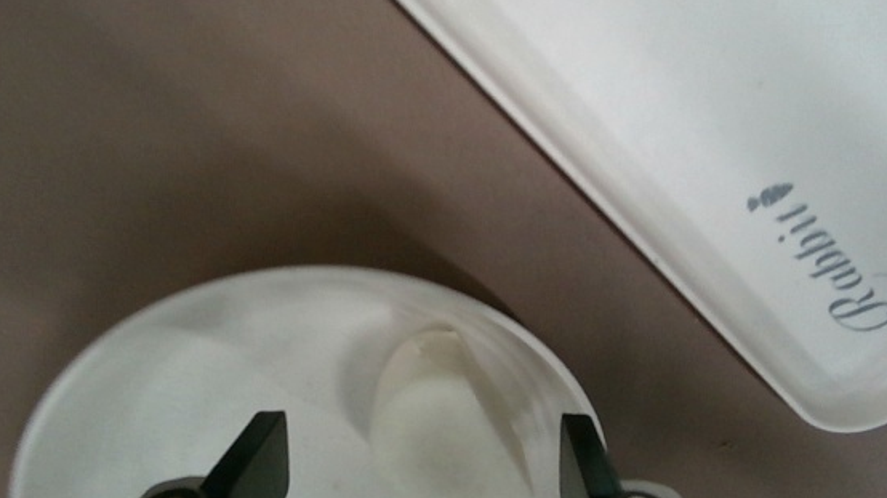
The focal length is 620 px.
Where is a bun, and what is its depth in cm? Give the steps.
Location: (420, 461)
Edge pixels: (381, 470), (491, 415)
Size in pixels = sqrt((491 - 381)^2 + (470 - 415)^2) = 123 px
True size: about 4.1 cm
Distance = focal length * true size / size in pixels = 620 * 4.1 / 123 = 20.7 cm
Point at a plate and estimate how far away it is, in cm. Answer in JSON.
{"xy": [184, 396], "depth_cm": 20.8}
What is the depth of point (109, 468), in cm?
20.6
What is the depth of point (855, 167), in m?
0.212
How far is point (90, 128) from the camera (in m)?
0.175
